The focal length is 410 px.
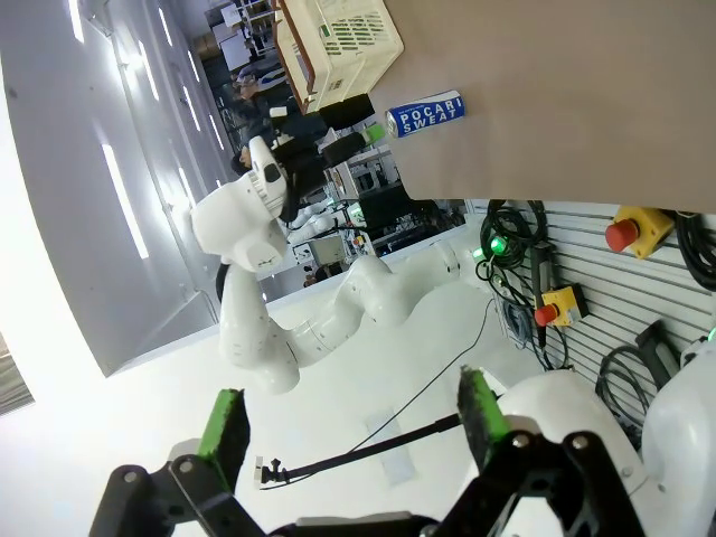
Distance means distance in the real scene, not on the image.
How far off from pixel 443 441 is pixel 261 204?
7.086 ft

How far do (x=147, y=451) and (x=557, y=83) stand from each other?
2750mm

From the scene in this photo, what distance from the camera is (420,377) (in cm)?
207.9

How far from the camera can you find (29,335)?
1889 millimetres

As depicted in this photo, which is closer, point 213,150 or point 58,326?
point 58,326

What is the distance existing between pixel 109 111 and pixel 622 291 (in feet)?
13.880

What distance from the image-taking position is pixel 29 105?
1866 mm

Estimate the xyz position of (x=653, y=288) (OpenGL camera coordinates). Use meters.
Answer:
(0.474, -0.017, -0.519)

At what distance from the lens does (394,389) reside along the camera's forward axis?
2.065 metres

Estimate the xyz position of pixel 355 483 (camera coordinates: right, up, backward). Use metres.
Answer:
(-0.013, -1.286, -2.283)

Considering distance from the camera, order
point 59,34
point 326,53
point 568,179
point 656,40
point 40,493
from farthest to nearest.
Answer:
point 59,34, point 40,493, point 326,53, point 568,179, point 656,40

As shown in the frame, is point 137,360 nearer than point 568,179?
No

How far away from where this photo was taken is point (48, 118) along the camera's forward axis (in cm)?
210.6

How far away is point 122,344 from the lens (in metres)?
2.426

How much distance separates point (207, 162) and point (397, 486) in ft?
18.293

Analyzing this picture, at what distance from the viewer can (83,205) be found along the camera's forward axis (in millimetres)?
2426

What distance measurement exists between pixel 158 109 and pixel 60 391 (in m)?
3.973

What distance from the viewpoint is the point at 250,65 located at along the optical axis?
20.809ft

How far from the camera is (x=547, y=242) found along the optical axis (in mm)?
802

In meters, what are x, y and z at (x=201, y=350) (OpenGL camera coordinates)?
(-0.844, -0.397, -2.051)

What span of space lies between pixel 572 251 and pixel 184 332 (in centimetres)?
358.3

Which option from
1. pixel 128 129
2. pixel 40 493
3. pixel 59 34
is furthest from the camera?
pixel 128 129

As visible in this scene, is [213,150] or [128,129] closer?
[128,129]
